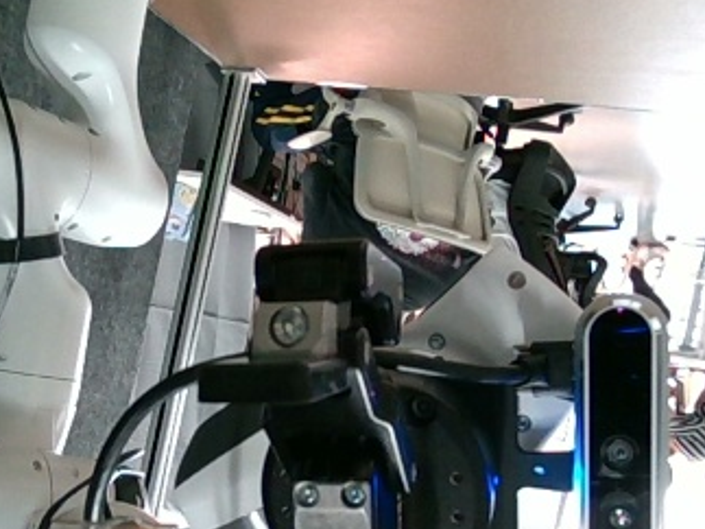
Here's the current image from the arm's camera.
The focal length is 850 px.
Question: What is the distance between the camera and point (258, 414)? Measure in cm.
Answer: It's about 30.7cm away.

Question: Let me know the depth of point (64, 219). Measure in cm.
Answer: 76.7cm from the camera.

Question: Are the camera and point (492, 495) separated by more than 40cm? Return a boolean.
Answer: false

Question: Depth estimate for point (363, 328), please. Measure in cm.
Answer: Close to 24.5cm.

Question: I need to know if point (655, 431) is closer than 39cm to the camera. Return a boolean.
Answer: true

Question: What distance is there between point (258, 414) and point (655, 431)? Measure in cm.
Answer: I'd say 13.9cm.

